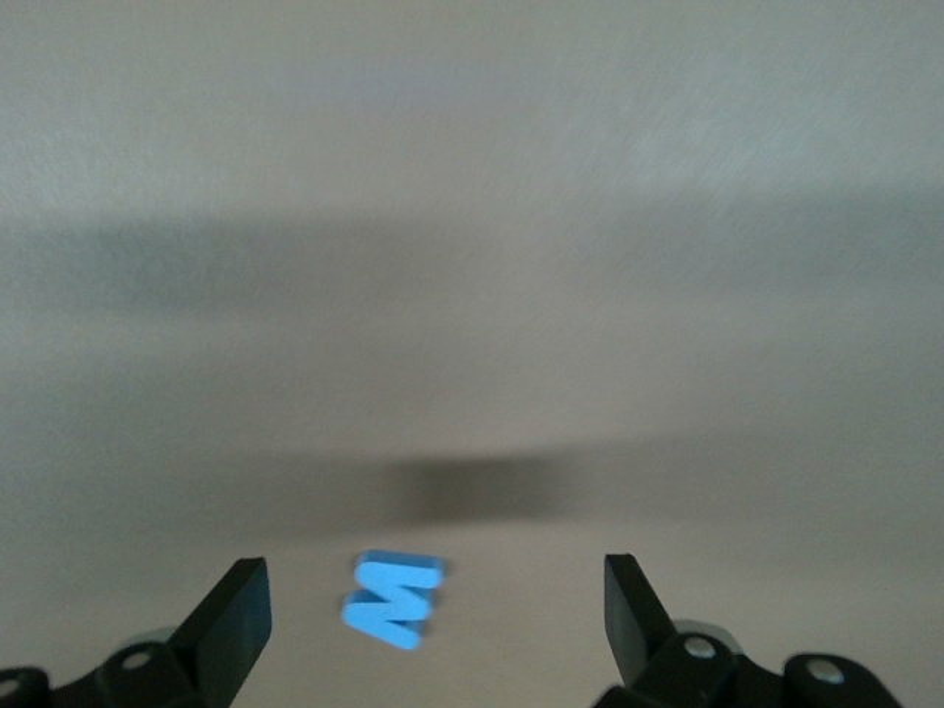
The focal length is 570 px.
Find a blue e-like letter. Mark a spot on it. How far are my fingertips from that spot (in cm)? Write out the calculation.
Where the fingertips would meet: pixel (437, 564), depth ≈ 16.4 cm
Blue e-like letter: pixel (388, 611), depth ≈ 22.1 cm
Ahead = object depth - fingertip depth = 22.1 - 16.4 = 5.7 cm
Right of the fingertips ≈ -2.3 cm
Down from the fingertips ≈ 4.0 cm
Total distance = √(ahead² + right² + down²) = √(5.7² + (-2.3)² + 4.0²) = 7.3 cm
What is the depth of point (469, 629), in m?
0.233
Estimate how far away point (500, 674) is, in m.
0.239
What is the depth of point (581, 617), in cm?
23.3
